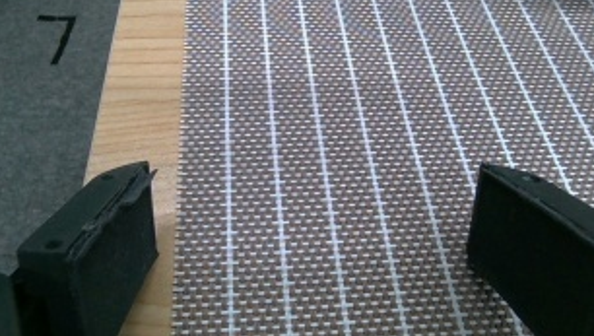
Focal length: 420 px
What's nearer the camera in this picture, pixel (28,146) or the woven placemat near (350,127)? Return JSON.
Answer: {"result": "woven placemat near (350,127)"}
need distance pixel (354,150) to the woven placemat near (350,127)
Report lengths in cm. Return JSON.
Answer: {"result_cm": 0.8}
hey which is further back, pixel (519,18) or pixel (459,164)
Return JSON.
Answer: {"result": "pixel (519,18)"}
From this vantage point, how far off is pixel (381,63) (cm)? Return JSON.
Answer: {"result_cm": 13.3}
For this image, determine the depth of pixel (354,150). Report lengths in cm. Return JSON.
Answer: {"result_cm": 11.7}
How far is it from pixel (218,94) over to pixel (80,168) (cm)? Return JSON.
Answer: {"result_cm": 81.1}
